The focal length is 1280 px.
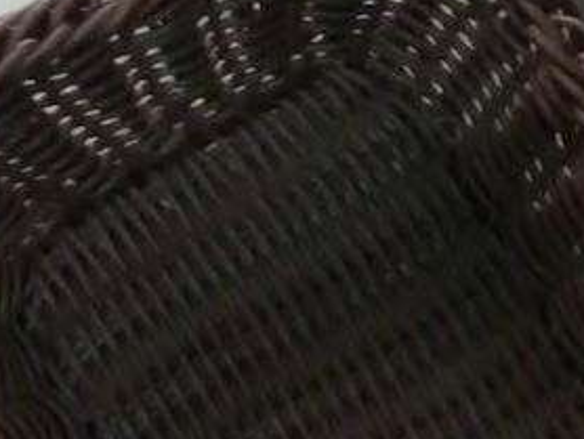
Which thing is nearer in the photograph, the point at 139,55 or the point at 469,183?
the point at 139,55

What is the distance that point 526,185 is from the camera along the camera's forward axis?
0.347 meters

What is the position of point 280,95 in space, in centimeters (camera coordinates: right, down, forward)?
(-0.3, -3.4, 36.1)

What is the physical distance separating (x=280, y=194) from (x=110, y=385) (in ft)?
0.232

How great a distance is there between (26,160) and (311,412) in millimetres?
102

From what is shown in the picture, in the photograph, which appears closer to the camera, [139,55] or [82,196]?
[139,55]

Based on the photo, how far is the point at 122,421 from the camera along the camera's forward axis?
34.4cm

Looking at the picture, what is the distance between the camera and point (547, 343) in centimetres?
35.4

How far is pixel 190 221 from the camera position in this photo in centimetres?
35.4

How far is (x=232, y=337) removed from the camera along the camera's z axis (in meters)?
0.350

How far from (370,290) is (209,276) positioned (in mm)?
45

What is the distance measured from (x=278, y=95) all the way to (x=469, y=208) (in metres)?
0.062

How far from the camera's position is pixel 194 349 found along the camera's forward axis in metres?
0.349

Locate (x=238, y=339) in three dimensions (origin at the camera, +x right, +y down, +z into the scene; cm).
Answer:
(-1.5, 3.3, 35.0)

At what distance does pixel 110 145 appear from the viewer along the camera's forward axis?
348 millimetres

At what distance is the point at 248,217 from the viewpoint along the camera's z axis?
355 mm

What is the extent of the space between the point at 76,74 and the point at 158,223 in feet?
0.170

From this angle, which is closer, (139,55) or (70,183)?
(139,55)

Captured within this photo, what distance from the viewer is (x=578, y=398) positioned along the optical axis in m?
0.353

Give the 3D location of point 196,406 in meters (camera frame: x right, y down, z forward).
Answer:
(-0.026, 0.051, 0.347)

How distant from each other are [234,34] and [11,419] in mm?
115
